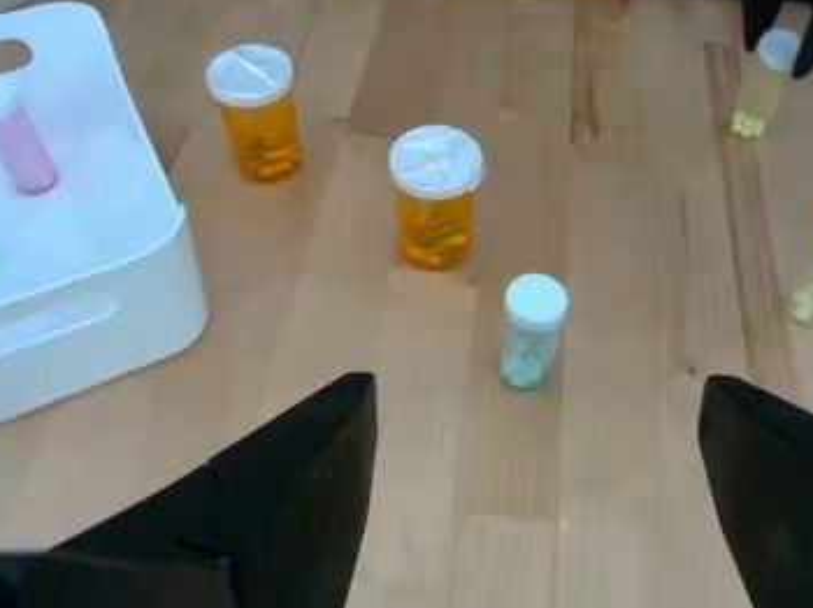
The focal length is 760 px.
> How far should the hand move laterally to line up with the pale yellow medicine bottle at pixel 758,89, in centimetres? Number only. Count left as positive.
-16.9
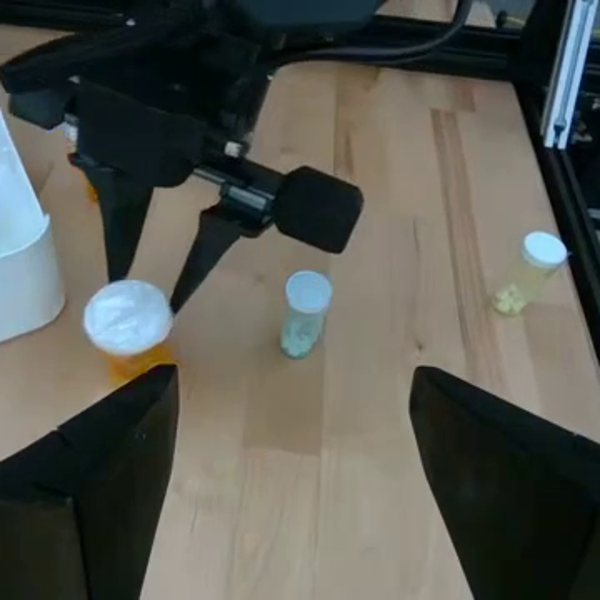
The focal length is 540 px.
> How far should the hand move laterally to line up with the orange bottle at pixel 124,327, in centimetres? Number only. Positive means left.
7.5
